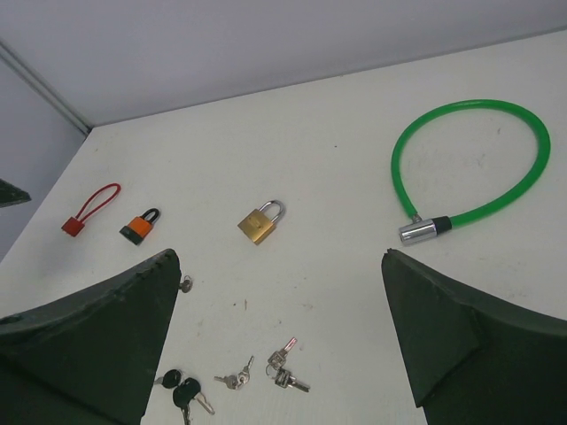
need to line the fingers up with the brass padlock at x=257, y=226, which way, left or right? Left.
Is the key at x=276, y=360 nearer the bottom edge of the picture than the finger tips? Yes.
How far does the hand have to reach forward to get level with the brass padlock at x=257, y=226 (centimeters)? 22.5 centimeters.
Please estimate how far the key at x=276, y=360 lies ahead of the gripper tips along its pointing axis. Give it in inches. 1.5 inches.
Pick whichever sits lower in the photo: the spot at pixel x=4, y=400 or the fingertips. The spot at pixel x=4, y=400.
